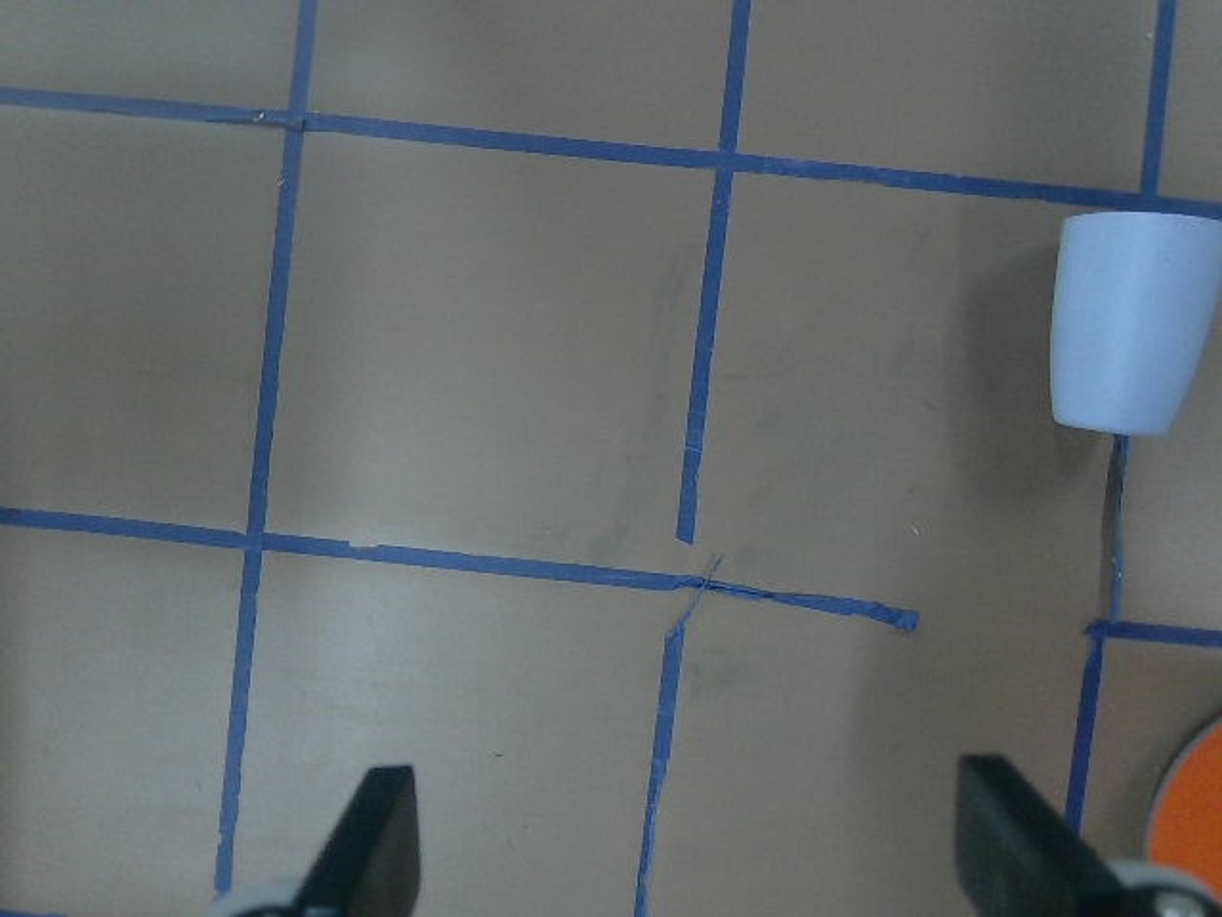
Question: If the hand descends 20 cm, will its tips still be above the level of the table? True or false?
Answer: True.

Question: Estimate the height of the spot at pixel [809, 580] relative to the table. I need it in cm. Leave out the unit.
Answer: 0

